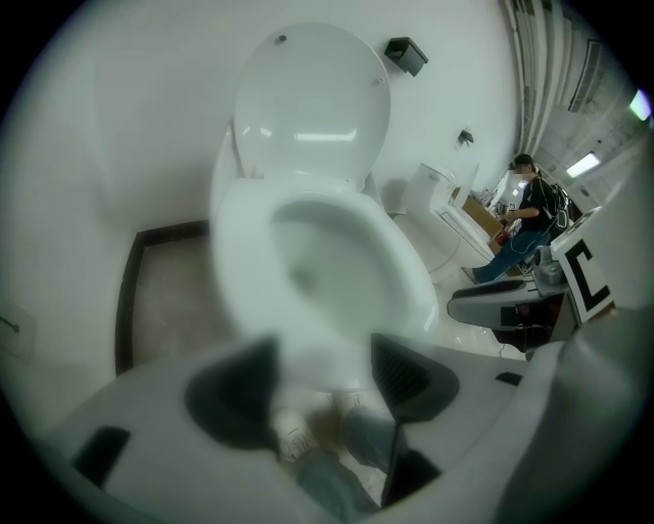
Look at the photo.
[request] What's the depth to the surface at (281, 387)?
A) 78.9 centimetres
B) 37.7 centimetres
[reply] B
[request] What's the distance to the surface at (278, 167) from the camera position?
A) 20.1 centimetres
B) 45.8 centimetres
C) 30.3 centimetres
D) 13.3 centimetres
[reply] C
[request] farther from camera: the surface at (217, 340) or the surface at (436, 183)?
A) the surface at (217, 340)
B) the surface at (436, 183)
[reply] B
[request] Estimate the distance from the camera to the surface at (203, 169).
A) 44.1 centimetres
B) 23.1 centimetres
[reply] A
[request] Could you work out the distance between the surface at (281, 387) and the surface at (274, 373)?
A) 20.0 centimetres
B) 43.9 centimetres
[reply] B
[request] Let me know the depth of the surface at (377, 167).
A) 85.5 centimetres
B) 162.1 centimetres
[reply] A
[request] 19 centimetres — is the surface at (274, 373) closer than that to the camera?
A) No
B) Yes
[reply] B
